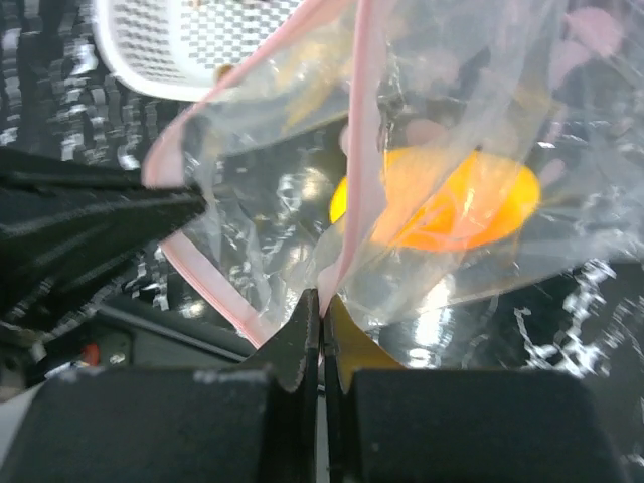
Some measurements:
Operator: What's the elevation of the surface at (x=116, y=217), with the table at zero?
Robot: ~293 millimetres
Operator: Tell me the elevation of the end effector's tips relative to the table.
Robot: ~269 millimetres
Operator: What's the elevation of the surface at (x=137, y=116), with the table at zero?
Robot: ~0 millimetres
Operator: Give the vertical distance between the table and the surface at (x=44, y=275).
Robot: ~306 millimetres
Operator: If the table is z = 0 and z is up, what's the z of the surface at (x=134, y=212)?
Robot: ~287 millimetres
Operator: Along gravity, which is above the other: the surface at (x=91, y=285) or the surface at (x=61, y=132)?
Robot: The surface at (x=91, y=285)
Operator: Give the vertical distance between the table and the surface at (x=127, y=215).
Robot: ~290 millimetres
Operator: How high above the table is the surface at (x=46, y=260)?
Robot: ~307 millimetres
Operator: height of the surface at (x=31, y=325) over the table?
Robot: ~306 millimetres
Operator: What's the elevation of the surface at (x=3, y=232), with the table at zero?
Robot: ~324 millimetres
